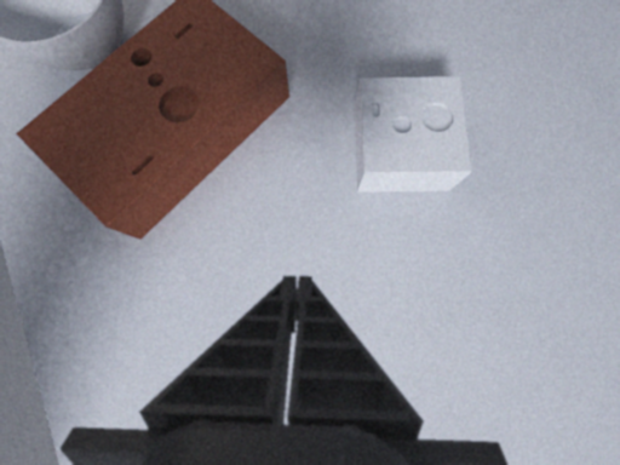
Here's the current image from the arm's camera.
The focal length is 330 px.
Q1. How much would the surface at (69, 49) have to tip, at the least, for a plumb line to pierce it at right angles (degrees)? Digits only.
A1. 83

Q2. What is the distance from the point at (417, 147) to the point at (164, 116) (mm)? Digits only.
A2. 228

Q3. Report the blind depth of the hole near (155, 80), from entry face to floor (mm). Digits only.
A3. 10

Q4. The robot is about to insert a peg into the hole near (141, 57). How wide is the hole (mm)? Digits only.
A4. 20

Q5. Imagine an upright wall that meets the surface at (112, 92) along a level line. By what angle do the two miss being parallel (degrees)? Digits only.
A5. 90

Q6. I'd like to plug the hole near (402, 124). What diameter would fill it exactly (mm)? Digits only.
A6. 17

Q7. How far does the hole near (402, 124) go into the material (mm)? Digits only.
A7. 5

